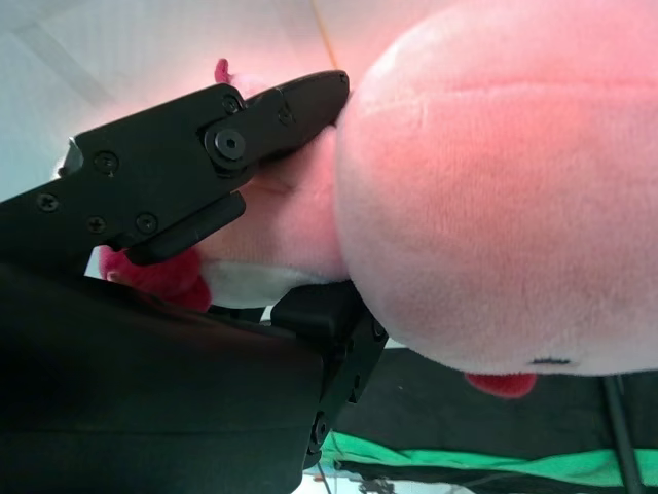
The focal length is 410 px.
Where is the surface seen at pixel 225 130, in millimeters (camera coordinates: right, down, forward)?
(-21, -23, 79)

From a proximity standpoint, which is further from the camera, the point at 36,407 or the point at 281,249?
the point at 281,249

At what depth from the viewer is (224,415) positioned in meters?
0.069

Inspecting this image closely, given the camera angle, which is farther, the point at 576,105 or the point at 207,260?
the point at 207,260

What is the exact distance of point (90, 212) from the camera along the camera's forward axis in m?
0.066

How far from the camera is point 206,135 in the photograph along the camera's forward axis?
0.078 metres

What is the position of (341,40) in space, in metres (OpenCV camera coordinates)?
(0.003, -0.068, 0.131)

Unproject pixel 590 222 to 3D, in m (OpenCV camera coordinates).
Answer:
(0.042, -0.004, 0.066)

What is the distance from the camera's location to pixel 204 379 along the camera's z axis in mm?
66

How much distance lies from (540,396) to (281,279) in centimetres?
72.7

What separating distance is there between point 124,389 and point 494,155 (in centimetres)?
6.8

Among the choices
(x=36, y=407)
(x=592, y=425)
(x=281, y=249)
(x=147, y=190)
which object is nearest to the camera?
(x=36, y=407)

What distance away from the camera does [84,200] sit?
6.5cm

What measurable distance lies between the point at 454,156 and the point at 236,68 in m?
0.100

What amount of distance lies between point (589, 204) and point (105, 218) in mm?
80

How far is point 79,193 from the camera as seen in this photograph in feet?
0.212

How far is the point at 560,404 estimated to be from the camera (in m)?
0.665

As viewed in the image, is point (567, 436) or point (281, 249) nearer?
point (281, 249)

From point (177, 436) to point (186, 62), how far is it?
12.5 centimetres

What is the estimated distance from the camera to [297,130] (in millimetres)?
91

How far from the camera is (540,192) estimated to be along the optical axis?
0.067m

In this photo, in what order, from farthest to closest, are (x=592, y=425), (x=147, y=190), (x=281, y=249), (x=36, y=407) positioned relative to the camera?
(x=592, y=425) → (x=281, y=249) → (x=147, y=190) → (x=36, y=407)

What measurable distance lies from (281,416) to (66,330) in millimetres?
42
